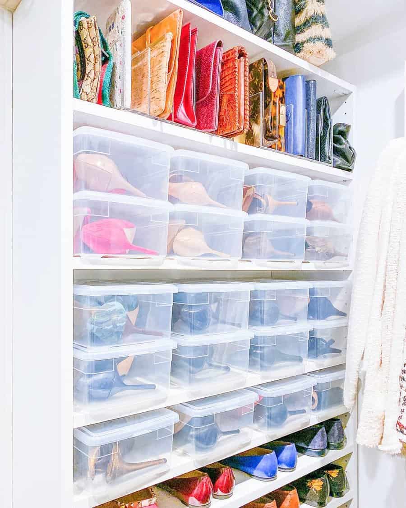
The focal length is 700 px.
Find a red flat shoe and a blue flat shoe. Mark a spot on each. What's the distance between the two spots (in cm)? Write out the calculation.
Red flat shoe: pixel (220, 479), depth: about 153.6 cm
Blue flat shoe: pixel (255, 463), depth: about 162.6 cm
Gap across the image: about 8.3 cm
Depth gap = 162.6 - 153.6 = 9.0 cm
Straight-line distance = sqrt(gap across the image^2 + depth gap^2) = sqrt(8.3^2 + 9.0^2) = 12.2 cm
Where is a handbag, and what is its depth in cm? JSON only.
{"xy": [159, 64], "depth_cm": 138.6}
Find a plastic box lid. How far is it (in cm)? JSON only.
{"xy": [125, 427], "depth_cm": 134.8}
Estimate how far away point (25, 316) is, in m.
1.383
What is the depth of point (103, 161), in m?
1.313
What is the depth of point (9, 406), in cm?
143.2
